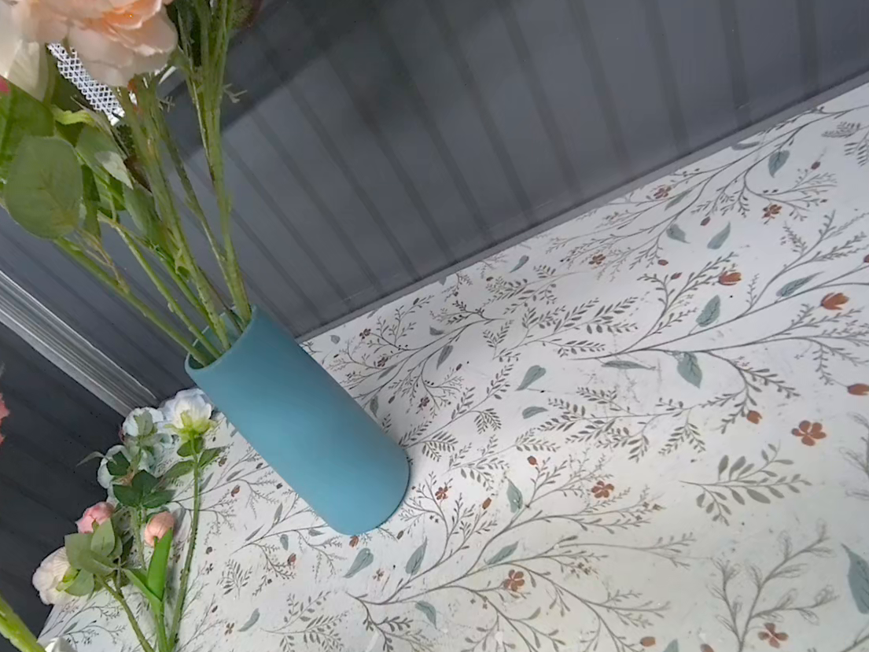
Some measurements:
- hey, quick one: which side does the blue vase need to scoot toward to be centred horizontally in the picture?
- right
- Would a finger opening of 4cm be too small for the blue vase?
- yes
